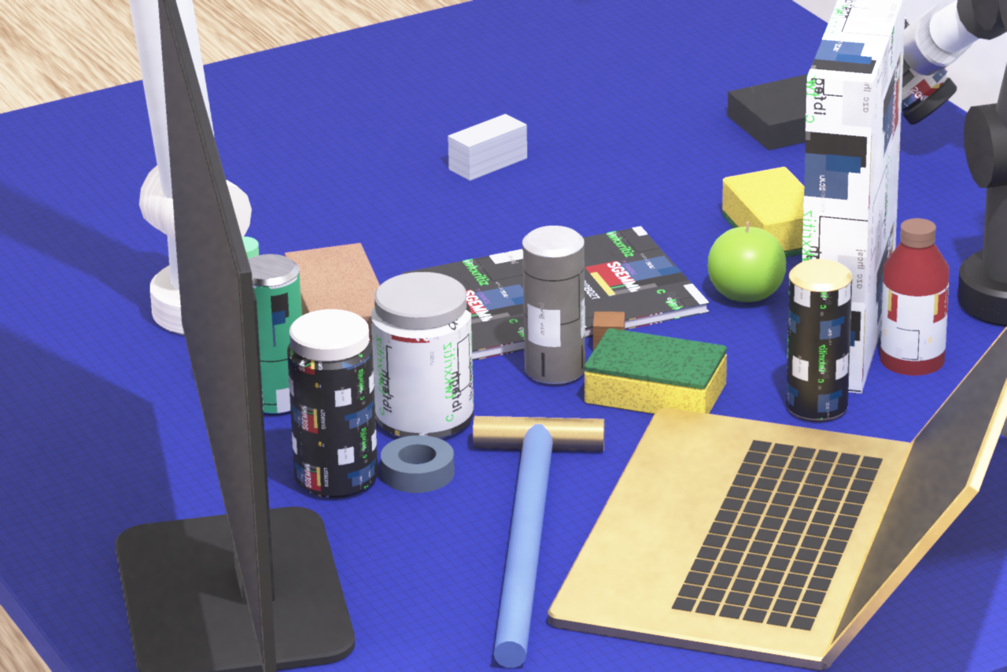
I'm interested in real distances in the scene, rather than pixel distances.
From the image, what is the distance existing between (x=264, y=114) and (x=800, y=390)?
79.7cm

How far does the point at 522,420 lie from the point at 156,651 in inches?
16.57

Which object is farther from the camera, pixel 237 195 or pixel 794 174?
pixel 794 174

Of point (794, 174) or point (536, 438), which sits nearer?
point (536, 438)

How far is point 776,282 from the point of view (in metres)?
3.141

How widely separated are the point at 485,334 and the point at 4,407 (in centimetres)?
43.0

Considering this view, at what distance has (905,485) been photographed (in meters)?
2.801

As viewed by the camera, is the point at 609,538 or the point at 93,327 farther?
the point at 93,327

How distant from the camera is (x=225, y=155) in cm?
344.6

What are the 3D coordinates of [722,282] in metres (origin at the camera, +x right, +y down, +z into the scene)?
(0.198, -0.048, 3.137)

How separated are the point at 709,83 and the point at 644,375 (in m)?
0.668

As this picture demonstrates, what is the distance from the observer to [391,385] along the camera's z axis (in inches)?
115.65

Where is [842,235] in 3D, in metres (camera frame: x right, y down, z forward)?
(0.287, -0.085, 2.946)

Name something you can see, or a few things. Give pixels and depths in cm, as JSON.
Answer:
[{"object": "jar", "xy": [332, 404], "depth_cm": 283.3}, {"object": "sponge", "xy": [767, 205], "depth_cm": 324.1}]

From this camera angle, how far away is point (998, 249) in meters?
3.101

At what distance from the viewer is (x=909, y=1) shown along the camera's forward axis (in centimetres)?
364.6

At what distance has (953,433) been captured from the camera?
2744mm

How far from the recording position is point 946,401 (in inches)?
113.37
